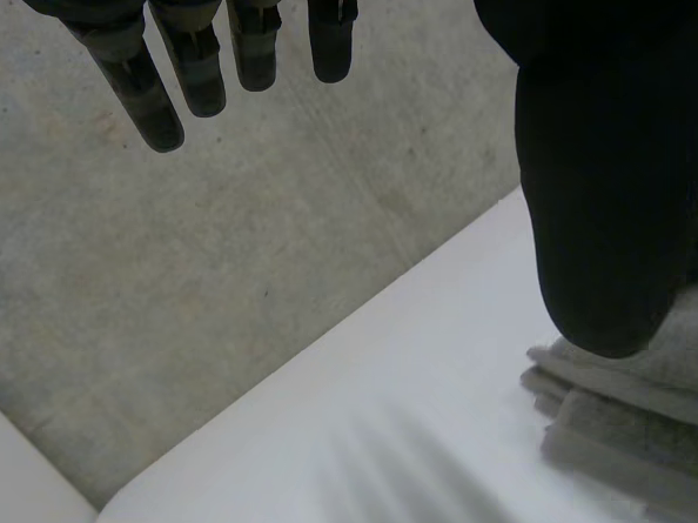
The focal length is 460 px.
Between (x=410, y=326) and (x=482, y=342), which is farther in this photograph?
(x=410, y=326)

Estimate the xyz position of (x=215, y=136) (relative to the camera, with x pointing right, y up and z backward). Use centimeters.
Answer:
(-18.5, 17.3, -63.8)

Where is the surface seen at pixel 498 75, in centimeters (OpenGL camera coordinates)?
(24.4, 30.3, -74.7)

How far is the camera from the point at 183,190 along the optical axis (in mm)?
633

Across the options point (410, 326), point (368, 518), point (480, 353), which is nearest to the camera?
point (368, 518)

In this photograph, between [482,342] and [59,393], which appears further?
[59,393]

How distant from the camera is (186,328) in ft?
2.13

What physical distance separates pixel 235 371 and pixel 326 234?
24.2 centimetres

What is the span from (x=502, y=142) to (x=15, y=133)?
0.70 m

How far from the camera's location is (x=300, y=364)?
65.8 centimetres

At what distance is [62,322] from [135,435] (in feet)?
0.61

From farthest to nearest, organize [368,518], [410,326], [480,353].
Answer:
1. [410,326]
2. [480,353]
3. [368,518]

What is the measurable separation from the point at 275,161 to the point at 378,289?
24.9cm

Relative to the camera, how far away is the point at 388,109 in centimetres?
70.2

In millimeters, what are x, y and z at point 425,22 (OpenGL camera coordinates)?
(119, 368, -706)

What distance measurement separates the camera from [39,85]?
0.58m

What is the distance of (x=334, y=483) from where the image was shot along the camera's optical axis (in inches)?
16.85

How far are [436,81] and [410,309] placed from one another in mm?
364

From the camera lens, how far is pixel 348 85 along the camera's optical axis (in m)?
0.68

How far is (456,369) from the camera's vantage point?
0.47 metres

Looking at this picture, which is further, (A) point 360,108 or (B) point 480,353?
(A) point 360,108

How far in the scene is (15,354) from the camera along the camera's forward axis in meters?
0.59

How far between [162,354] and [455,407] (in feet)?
1.38
